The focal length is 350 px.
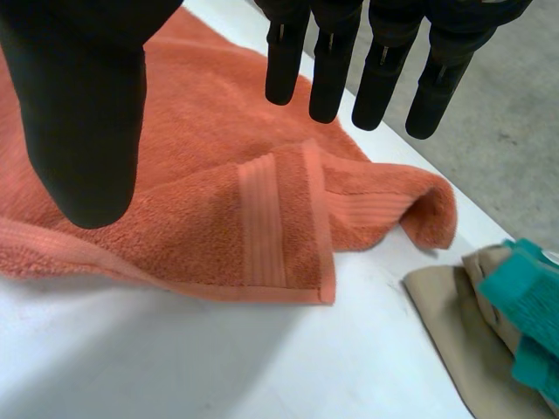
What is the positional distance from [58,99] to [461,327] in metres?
0.306

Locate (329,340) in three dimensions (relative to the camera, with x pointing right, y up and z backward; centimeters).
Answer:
(3.5, -8.7, -22.3)

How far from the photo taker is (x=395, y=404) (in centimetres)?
21.8

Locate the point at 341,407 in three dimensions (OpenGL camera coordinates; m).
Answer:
(0.038, -0.117, -0.199)

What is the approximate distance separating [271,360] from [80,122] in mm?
169

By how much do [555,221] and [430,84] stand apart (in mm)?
578

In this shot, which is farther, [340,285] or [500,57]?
[500,57]

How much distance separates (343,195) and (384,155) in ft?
0.758

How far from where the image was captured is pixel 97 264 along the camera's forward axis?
0.557ft

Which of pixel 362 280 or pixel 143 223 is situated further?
pixel 362 280

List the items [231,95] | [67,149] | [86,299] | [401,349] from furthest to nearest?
[231,95]
[401,349]
[86,299]
[67,149]

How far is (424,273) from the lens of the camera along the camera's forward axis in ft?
0.957

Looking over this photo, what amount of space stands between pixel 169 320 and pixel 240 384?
0.163 ft

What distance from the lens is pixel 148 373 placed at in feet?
0.530

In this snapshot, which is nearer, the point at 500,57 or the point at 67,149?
the point at 67,149

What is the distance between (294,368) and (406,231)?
0.217m

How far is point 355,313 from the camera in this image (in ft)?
0.816

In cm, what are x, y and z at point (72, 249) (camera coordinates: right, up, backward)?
(-9.8, -2.0, -16.4)

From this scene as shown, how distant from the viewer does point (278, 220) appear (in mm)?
243

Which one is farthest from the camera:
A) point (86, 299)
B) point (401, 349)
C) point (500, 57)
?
point (500, 57)

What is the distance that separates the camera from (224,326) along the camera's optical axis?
0.626ft

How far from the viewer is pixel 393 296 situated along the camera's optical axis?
0.281 m

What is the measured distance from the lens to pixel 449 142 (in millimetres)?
592
